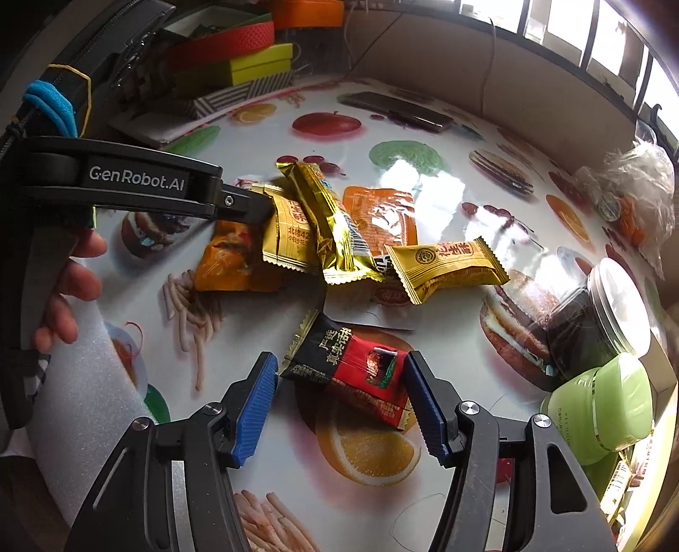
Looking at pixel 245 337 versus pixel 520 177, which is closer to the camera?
pixel 245 337

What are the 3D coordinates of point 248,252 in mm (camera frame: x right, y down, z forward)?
(-53, -21, 148)

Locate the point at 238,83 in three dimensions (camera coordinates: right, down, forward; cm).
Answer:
(-17.2, -35.5, 32.2)

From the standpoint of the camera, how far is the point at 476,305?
147mm

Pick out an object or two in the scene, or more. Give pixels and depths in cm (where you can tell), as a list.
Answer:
- dark jar (594, 327)
- red-and-black packet (352, 370): 11.0 cm
- green jar (602, 408)

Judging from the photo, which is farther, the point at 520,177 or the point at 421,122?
the point at 421,122

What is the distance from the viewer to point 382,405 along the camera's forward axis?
10.7 centimetres

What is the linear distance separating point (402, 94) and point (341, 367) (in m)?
0.507

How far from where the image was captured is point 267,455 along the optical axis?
10.0 centimetres

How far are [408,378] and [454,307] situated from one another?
0.206ft

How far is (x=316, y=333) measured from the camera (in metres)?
0.115

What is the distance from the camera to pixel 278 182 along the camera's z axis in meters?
0.196

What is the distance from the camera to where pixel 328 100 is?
0.331 metres

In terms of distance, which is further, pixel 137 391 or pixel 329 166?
pixel 329 166

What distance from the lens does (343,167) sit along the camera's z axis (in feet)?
0.715

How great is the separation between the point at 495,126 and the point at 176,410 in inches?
22.88

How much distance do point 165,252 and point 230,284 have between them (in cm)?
7.4

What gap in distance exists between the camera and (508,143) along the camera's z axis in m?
0.313
